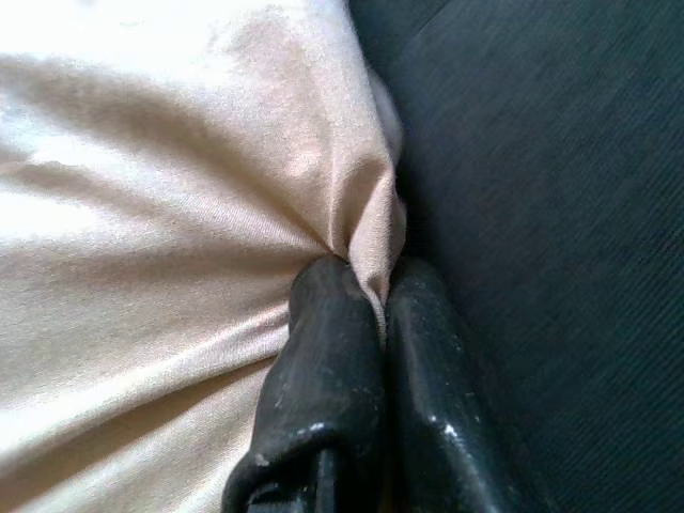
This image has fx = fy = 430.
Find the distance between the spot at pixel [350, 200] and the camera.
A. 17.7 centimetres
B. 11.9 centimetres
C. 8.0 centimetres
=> C
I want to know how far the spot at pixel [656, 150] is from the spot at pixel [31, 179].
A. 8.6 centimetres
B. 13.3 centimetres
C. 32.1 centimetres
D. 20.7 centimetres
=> B
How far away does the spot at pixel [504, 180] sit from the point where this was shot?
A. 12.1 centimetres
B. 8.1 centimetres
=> A
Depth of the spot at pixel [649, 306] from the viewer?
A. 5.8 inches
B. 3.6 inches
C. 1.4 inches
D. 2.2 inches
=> B
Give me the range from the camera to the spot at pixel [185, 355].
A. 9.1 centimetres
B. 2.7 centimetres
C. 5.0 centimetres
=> A
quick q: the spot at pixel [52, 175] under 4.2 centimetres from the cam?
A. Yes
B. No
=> B
